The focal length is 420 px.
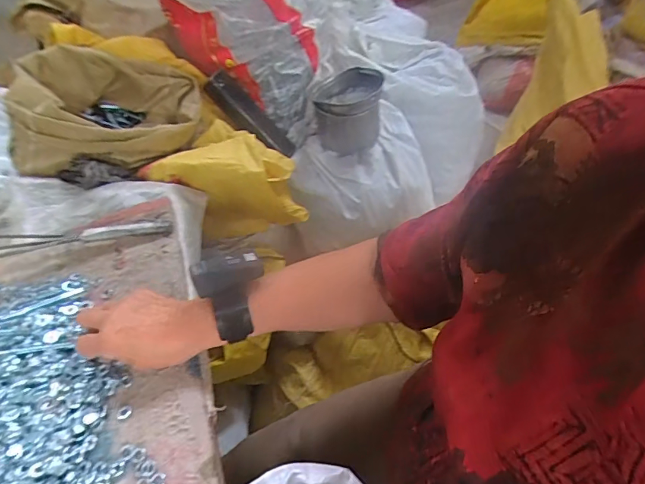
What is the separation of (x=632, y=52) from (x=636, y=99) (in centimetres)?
155.9

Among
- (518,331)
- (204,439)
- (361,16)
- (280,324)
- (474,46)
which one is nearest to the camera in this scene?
(518,331)

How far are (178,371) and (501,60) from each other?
1.652m

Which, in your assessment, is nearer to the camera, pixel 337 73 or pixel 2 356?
pixel 2 356

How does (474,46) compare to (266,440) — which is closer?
(266,440)

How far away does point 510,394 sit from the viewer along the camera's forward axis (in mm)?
254

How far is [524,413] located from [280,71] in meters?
0.826

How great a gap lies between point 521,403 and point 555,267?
8.3cm

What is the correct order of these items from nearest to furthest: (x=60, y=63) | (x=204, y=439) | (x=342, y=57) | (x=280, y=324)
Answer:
1. (x=204, y=439)
2. (x=280, y=324)
3. (x=60, y=63)
4. (x=342, y=57)

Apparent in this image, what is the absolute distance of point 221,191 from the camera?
0.663 meters

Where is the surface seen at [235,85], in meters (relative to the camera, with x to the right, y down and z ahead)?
(-0.186, -0.335, 0.892)

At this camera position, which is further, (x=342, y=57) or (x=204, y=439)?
(x=342, y=57)

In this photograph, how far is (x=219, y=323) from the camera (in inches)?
16.61

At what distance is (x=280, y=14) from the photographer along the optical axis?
840mm

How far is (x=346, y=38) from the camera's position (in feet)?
3.685

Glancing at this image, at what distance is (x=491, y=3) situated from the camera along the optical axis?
1610mm

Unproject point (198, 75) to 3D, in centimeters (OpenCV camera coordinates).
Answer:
(-27.0, -36.0, 90.5)

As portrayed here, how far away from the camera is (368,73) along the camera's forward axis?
87.3cm

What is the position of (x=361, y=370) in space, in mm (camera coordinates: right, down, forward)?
(78, 256, 835)

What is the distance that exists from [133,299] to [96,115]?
49.5 cm

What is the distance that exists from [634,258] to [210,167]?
0.544 metres

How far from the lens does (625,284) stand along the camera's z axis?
0.204 meters

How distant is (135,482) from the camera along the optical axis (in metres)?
0.383
